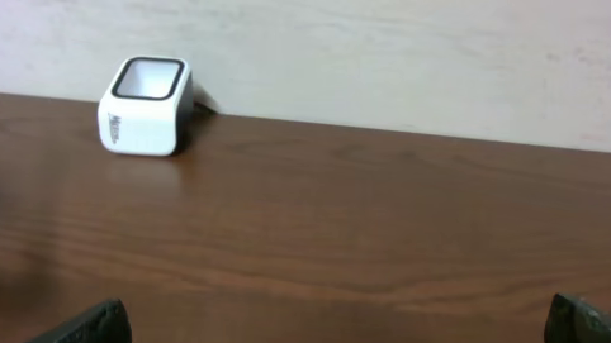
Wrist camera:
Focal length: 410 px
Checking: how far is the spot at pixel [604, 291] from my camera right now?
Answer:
Approx. 33.2 cm.
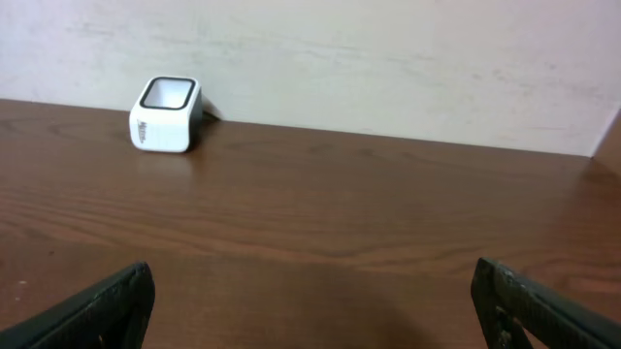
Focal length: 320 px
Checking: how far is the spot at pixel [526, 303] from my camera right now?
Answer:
Approx. 7.1 cm.
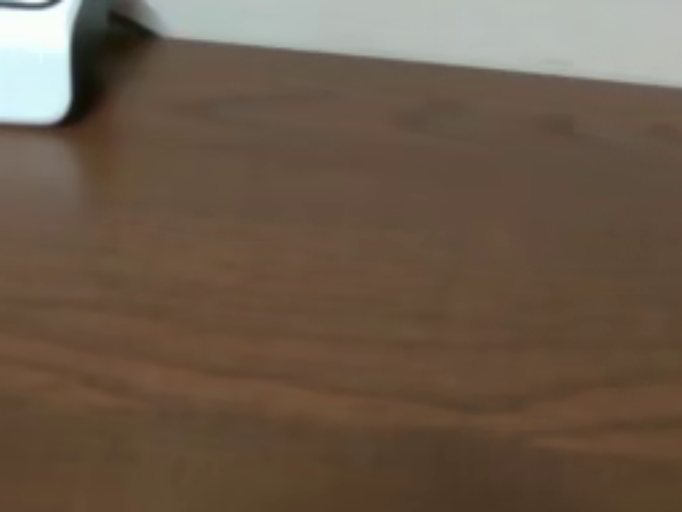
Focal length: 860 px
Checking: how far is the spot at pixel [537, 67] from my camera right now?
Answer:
Approx. 58.4 cm.
